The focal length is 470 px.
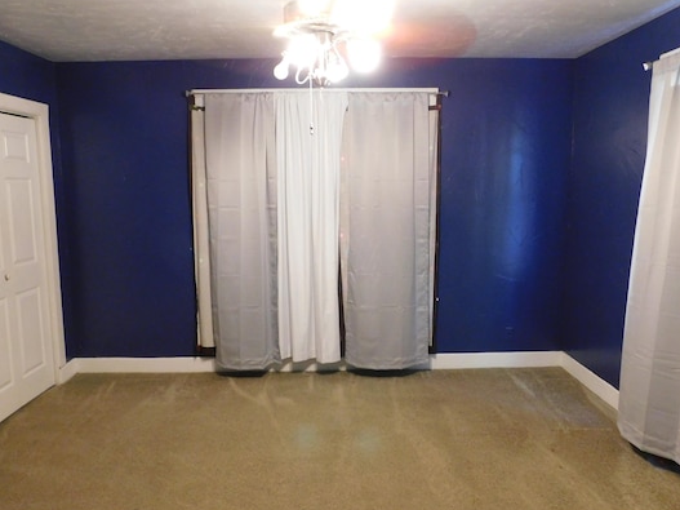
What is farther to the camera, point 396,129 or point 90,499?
point 396,129

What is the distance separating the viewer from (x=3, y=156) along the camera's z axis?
10.2 ft

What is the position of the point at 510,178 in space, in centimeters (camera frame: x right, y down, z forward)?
(138, -62, 377)

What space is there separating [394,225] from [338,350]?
111 cm

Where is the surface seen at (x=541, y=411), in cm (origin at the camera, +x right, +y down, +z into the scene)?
(137, 107, 318)

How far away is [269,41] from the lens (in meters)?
3.16

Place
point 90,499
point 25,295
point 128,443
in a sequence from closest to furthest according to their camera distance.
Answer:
point 90,499 → point 128,443 → point 25,295

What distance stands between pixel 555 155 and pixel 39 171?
399 cm

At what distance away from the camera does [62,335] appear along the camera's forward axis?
3.72 metres

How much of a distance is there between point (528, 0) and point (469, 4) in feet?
1.00

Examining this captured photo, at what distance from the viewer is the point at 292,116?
3.57 metres

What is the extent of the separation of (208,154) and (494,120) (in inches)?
89.2

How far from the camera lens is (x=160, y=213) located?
376cm

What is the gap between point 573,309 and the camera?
377 centimetres

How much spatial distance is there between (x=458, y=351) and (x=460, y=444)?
1243 mm

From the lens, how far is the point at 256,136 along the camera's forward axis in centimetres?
354

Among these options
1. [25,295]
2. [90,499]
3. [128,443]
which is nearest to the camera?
[90,499]

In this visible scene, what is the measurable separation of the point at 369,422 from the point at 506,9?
2.60m

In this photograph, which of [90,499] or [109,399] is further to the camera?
[109,399]

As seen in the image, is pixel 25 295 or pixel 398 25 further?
pixel 25 295

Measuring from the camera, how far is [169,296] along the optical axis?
12.6ft

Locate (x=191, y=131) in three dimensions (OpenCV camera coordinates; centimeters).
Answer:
(-116, -96, 364)

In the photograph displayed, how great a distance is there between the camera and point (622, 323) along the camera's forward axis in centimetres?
314
